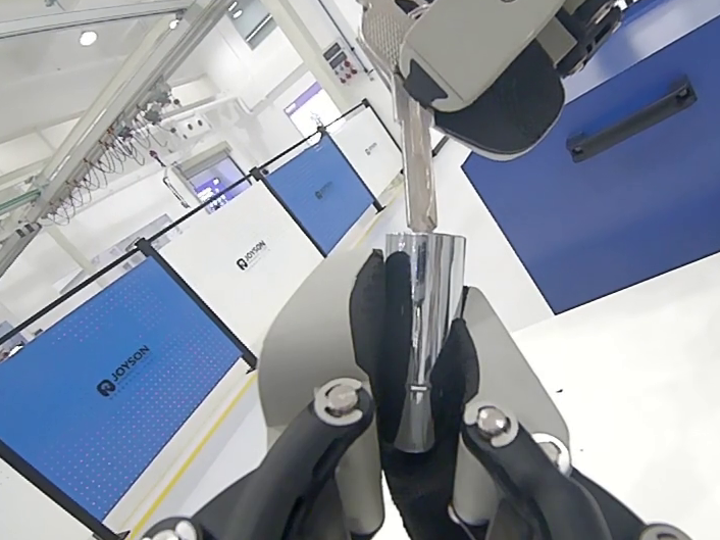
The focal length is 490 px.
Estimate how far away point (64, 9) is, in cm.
457.5
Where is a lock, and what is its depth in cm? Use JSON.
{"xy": [427, 321], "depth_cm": 11.7}
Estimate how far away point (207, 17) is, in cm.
585.4
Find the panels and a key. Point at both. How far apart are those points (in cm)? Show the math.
Panels: at (48, 383), depth ~ 256.9 cm
Key: at (419, 159), depth ~ 12.1 cm
Difference across the image ~ 206.5 cm
Depth difference = 256.9 - 12.1 = 244.8 cm
Total distance = sqrt(difference across the image**2 + depth difference**2) = sqrt(206.5**2 + 244.8**2) = 320.3 cm
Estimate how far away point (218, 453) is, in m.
2.72
